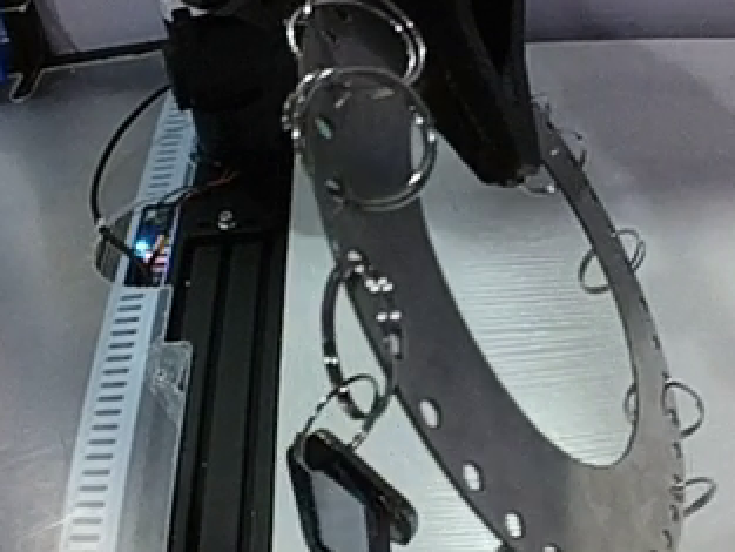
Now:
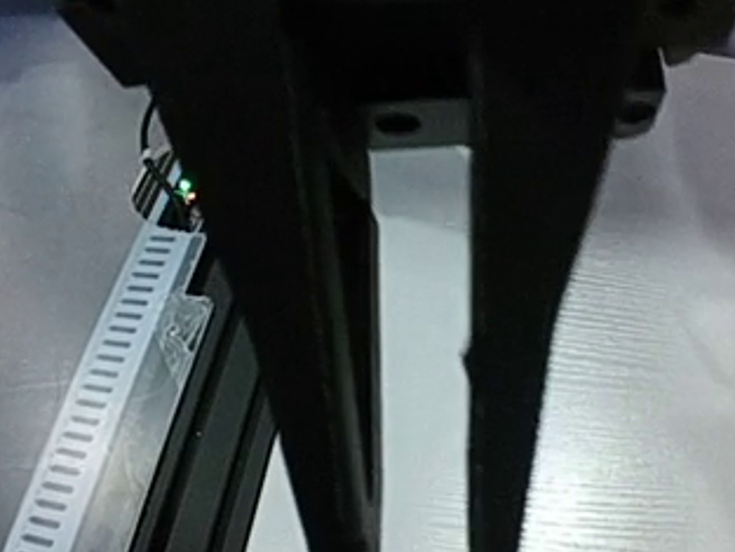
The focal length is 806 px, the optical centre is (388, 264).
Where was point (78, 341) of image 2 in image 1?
[74, 404]
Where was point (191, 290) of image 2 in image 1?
[169, 336]
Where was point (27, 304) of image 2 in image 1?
[17, 379]
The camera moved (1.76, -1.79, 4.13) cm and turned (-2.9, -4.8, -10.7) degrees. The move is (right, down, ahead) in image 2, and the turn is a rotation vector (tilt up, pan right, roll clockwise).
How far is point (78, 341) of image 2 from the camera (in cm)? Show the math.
Same point in image 1: (74, 404)
Lens distortion: too large to triangulate
Estimated depth ≈ 46.7 cm
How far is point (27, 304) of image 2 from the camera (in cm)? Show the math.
Same point in image 1: (17, 379)
Lens distortion: too large to triangulate
Estimated depth ≈ 48.5 cm
